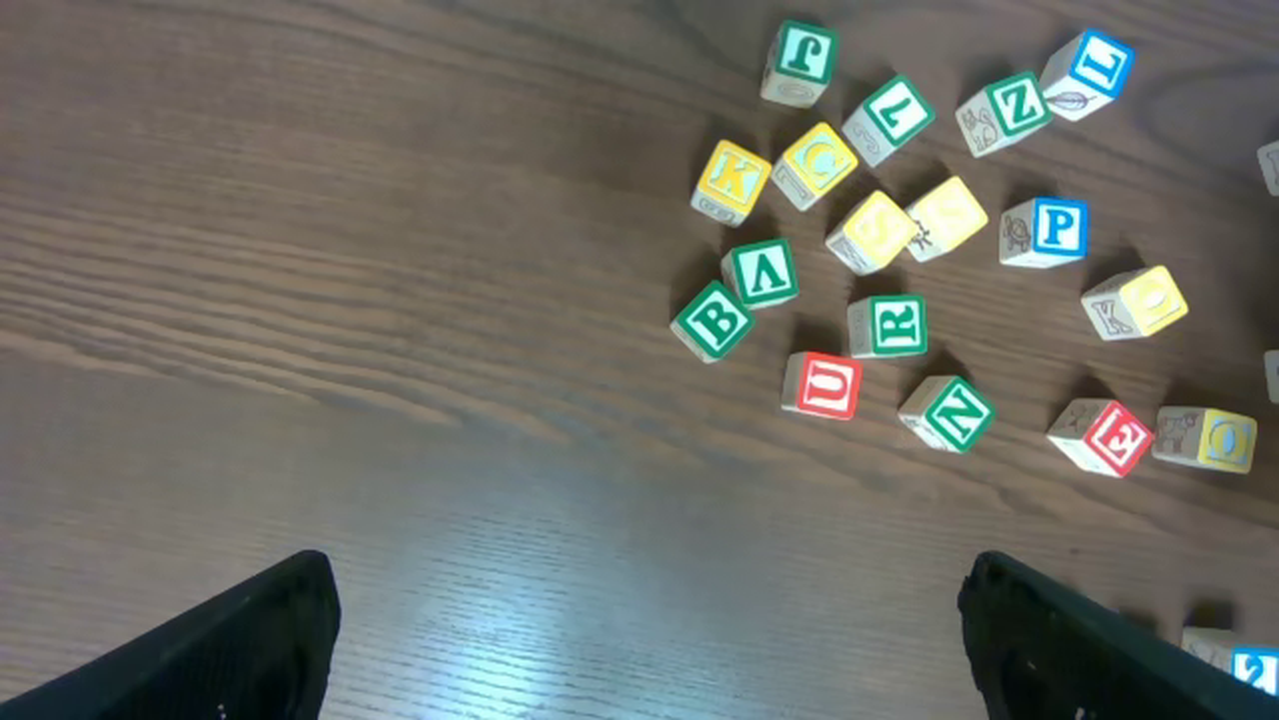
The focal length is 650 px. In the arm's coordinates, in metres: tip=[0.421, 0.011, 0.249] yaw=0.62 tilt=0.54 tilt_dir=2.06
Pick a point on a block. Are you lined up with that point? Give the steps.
Block: at (730, 187)
Spot straight below the gripper: (603, 462)
Gap right in the picture ≈ 0.062 m
Gap up in the picture ≈ 0.141 m
Picture right, in the arm's axes = (cos(yaw), sin(yaw)) = (cos(0.62), sin(0.62)) = (0.814, 0.581)
Picture up, in the arm's axes = (-sin(yaw), cos(yaw)) = (-0.581, 0.814)
Move = gap right × picture right + gap up × picture up = 0.062 × (0.814, 0.581) + 0.141 × (-0.581, 0.814) = (-0.031, 0.151) m
Target = tip + move = (0.421, 0.011) + (-0.031, 0.151) = (0.390, 0.162) m
Distance to move = √((-0.031)² + 0.151²) = 0.154 m
Lined up (within 0.02 m)? 0.154 ≥ 0.02, so no
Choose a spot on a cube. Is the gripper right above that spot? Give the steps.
Cube: at (1090, 67)
Spot straight below the gripper: (603, 462)
Gap right in the picture ≈ 0.257 m
Gap up in the picture ≈ 0.213 m
Picture right, in the arm's axes = (cos(yaw), sin(yaw)) = (cos(0.62), sin(0.62)) = (0.814, 0.581)
Picture up, in the arm's axes = (-sin(yaw), cos(yaw)) = (-0.581, 0.814)
Move = gap right × picture right + gap up × picture up = 0.257 × (0.814, 0.581) + 0.213 × (-0.581, 0.814) = (0.085, 0.323) m
Target = tip + move = (0.421, 0.011) + (0.085, 0.323) = (0.506, 0.334) m
Distance to move = √(0.085² + 0.323²) = 0.334 m
Lined up (within 0.02 m)? 0.334 ≥ 0.02, so no
